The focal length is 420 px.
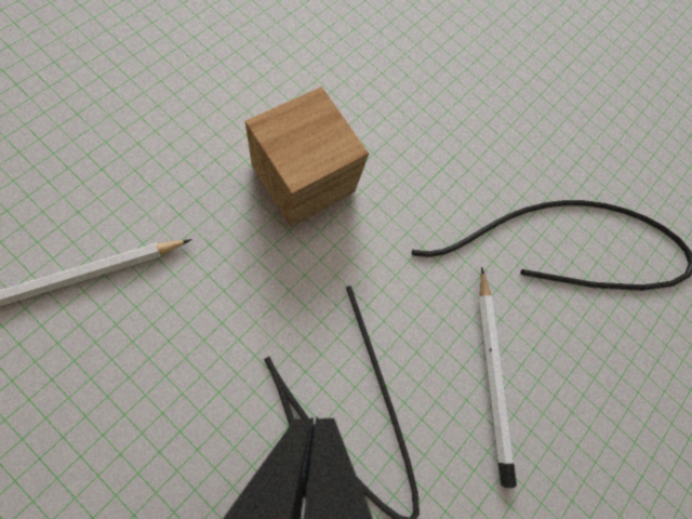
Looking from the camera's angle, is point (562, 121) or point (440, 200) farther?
point (562, 121)

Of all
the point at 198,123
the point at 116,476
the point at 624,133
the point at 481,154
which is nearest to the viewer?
the point at 116,476

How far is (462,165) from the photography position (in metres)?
0.27

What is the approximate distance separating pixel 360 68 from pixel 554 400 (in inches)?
9.50

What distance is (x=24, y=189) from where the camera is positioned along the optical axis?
229 mm

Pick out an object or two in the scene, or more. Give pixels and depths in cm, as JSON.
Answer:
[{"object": "pencil", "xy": [496, 387], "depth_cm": 22.7}, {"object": "block", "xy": [305, 155], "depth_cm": 20.7}]

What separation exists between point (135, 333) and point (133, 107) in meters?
0.14

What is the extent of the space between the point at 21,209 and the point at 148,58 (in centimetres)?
11.8

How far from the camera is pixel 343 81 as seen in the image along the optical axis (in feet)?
0.91

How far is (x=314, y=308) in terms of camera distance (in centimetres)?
23.3

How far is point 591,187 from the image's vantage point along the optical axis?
0.28 m

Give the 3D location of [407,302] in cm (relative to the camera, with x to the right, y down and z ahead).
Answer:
(3.5, 2.5, 24.1)

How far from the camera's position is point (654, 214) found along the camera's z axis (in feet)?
0.93

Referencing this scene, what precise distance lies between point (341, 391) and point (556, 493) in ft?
0.42

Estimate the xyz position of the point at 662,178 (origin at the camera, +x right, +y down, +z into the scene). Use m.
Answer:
(0.223, -0.057, 0.292)

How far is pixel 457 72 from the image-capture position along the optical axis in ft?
0.96

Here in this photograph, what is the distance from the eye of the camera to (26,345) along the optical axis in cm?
20.7

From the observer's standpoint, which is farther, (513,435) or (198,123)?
(198,123)
